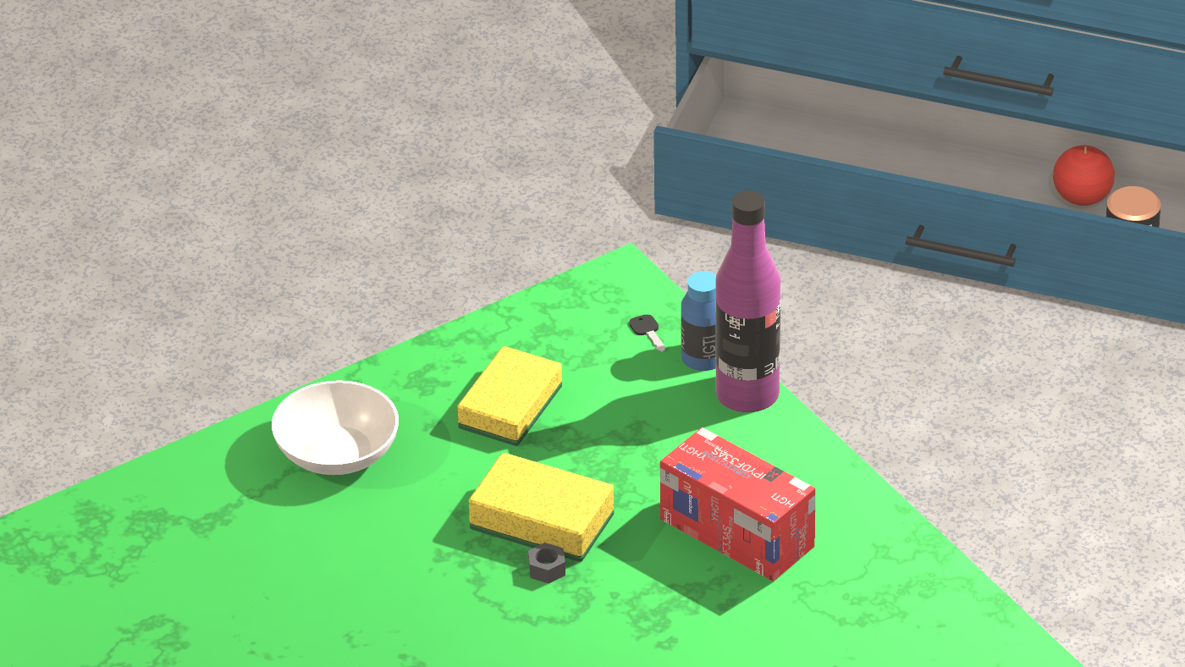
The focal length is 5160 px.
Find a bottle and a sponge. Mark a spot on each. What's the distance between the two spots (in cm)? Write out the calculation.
Bottle: pixel (747, 313), depth: about 475.6 cm
Sponge: pixel (509, 395), depth: about 481.4 cm
Gap across the image: about 23.3 cm
Depth gap = 481.4 - 475.6 = 5.8 cm
Total distance = sqrt(gap across the image^2 + depth gap^2) = sqrt(23.3^2 + 5.8^2) = 24.0 cm
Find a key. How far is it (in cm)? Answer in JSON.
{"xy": [647, 328], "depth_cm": 492.5}
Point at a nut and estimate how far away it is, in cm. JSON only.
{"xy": [545, 556], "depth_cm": 467.7}
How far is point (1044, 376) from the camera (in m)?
6.296
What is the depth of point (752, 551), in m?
4.655
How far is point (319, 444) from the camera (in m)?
4.804
